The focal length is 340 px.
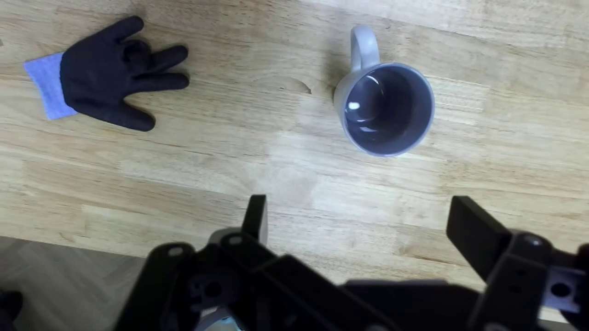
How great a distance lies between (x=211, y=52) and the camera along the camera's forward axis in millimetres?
407

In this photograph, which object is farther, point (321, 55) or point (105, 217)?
point (105, 217)

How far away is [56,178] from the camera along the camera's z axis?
0.455 meters

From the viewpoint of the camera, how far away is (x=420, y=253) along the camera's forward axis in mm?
495

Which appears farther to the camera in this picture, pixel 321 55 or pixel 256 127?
pixel 256 127

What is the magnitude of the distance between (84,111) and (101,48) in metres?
0.079

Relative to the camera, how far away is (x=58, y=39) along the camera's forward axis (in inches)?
15.80

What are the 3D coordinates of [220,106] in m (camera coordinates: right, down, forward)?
(-0.096, -0.077, 0.427)

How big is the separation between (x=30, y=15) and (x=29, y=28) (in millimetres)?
15

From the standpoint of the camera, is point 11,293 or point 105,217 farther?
point 11,293

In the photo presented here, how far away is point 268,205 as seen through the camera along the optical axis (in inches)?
18.51

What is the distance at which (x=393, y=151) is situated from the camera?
31.8 centimetres

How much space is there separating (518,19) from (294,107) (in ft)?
0.936

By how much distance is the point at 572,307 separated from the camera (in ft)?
0.372

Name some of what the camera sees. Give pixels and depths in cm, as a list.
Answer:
- blue cuff [51, 86]: 41.2 cm
- cup [389, 111]: 40.4 cm

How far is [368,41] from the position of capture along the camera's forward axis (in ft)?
1.002

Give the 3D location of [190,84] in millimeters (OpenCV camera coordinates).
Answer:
(-131, -103, 419)

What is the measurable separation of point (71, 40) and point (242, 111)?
217mm
